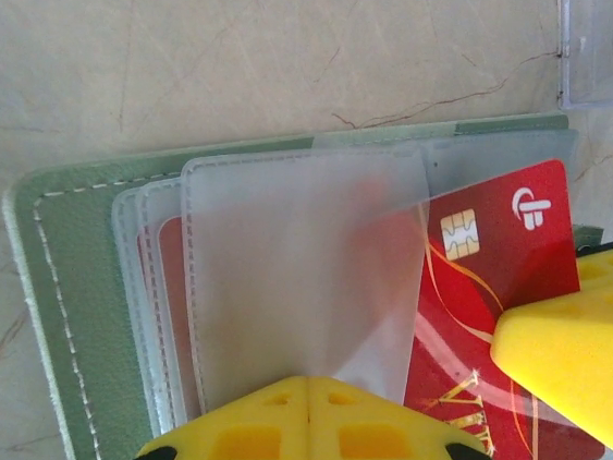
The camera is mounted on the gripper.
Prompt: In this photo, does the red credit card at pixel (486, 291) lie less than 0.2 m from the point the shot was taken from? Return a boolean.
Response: True

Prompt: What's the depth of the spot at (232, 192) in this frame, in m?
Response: 0.075

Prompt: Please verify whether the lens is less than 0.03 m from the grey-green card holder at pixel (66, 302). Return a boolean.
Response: False

